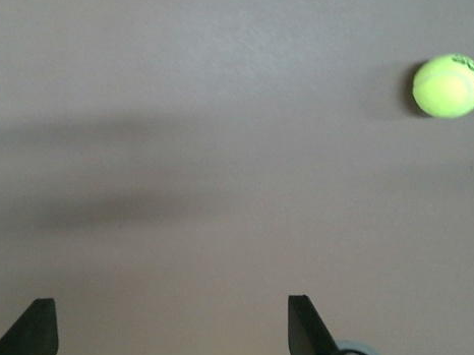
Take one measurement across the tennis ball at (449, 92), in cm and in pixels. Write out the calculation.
True span ≈ 6.6 cm
Endpoints: (449, 54), (449, 117)
Span in pixels = 117 − 54 = 63 px
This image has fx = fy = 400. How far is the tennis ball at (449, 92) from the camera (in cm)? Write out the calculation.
Distance from the camera = focal length × true span / span in pixels = 400 × 6.6 / 63 = 41.9 cm
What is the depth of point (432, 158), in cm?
47.3
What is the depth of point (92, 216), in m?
0.475
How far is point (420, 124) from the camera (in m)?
0.465
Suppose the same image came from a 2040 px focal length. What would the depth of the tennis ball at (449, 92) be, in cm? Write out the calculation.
Distance from the camera = focal length × true span / span in pixels = 2040 × 6.6 / 63 = 213.7 cm
